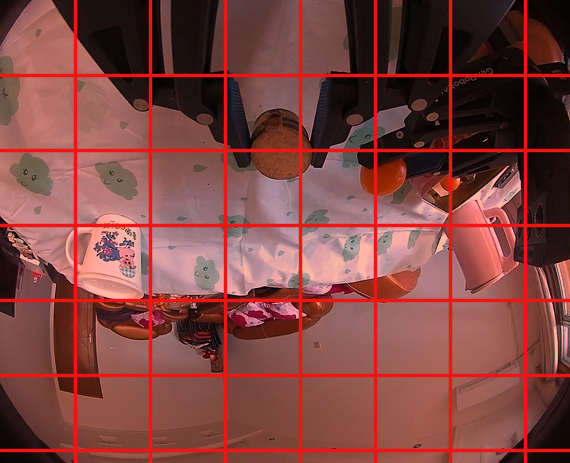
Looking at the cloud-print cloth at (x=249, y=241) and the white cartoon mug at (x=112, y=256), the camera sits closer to the white cartoon mug.
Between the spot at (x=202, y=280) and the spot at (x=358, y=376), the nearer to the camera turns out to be the spot at (x=202, y=280).
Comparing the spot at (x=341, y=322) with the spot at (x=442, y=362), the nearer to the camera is the spot at (x=442, y=362).
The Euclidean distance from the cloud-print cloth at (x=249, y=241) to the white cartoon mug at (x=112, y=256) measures 0.21 metres.
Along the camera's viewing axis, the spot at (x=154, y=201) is 0.23 metres out.
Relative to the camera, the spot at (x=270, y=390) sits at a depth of 2.79 metres.
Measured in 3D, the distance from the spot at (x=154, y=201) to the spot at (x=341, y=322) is 2.81 metres.
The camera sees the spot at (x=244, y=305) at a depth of 2.61 metres.
